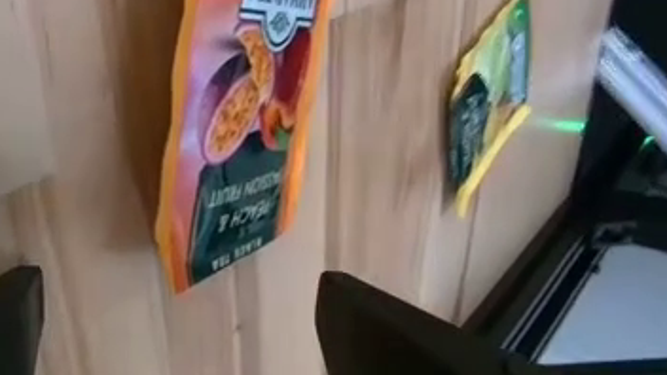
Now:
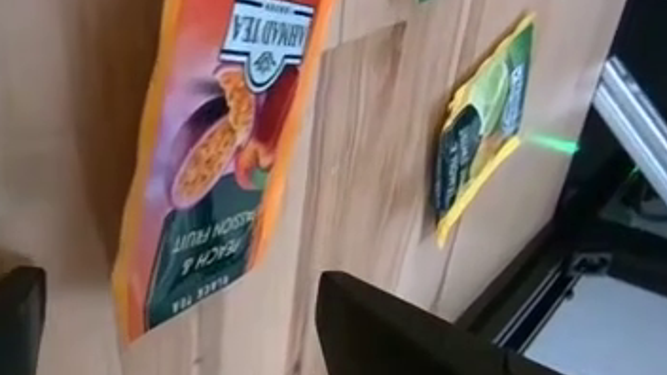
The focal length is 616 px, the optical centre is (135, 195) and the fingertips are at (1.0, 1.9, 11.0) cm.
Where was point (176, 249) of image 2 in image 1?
[211, 204]
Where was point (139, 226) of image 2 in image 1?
[177, 179]
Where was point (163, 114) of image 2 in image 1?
[192, 71]
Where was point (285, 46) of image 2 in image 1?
[296, 8]
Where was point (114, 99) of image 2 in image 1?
[145, 62]
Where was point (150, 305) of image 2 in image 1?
[192, 260]
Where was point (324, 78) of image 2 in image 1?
[334, 47]
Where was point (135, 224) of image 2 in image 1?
[173, 177]
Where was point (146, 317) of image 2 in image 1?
[189, 271]
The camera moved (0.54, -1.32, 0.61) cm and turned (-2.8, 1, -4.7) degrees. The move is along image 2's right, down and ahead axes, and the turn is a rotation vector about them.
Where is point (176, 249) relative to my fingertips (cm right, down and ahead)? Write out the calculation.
In image 1: (211, 204)
Lens distortion: small
Without the rotation = (211, 204) rotated by (2.8, -1, 4.7) degrees = (200, 180)
Parallax in y = 180 - 249 = -69 px
Pixels from centre = 180 - 195 = -15 px
Depth = (focal length * move down - pixels from centre * move ahead) / parallax = (616 * (-1.32) - (-15) * 0.61) / (-69) = (-813.12 - (-9.15)) / (-69) = -803.97 / (-69) = 11.7 cm
Right of the camera = (x - centre x) * depth / focal length = (176 - 135) * 11.7 / 616 = 0.8 cm
Down from the camera = (y - centre y) * depth / focal length = (249 - 195) * 11.7 / 616 = 1.0 cm
From the fingertips = (right, down, depth) - fingertips = (0.8, 1.0, 11.7) - (1.0, 1.9, 11.0) = (-0.2, -0.9, 0.7) cm
Between the fingers? maybe
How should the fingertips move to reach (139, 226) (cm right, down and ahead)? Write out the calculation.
In image 1: (177, 179)
Lens distortion: small
Without the rotation = (177, 179) rotated by (2.8, -1, 4.7) degrees = (169, 152)
Parallax in y = 152 - 226 = -74 px
Pixels from centre = 152 - 195 = -43 px
Depth = (focal length * move down - pixels from centre * move ahead) / parallax = (616 * (-1.32) - (-43) * 0.61) / (-74) = (-813.12 - (-26.23)) / (-74) = -786.89 / (-74) = 10.6 cm
Right of the camera = (x - centre x) * depth / focal length = (139 - 135) * 10.6 / 616 = 0.1 cm
Down from the camera = (y - centre y) * depth / focal length = (226 - 195) * 10.6 / 616 = 0.5 cm
From the fingertips = (right, down, depth) - fingertips = (0.1, 0.5, 10.6) - (1.0, 1.9, 11.0) = (-0.9, -1.4, -0.4) cm
Between the fingers? maybe
